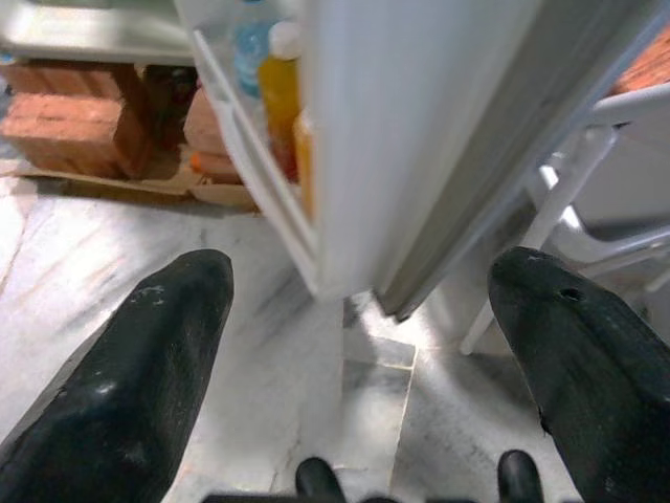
- How far is the surface at (361, 463) from where the picture was taken?
- about 68.6 centimetres
- Say the depth of the surface at (255, 325).
- about 77.2 centimetres
- Camera-wise, the surface at (44, 344) or the surface at (184, 423), which is closer?
- the surface at (184, 423)
- Distance from camera to the surface at (106, 91): does it exceed 30 centimetres? Return a boolean.
- true
- Work out how far the surface at (575, 242) is from the camera's viewpoint.
- about 42.8 centimetres
- Would the surface at (596, 249) be more than 80 centimetres from the camera in this shot? Return a boolean.
- false
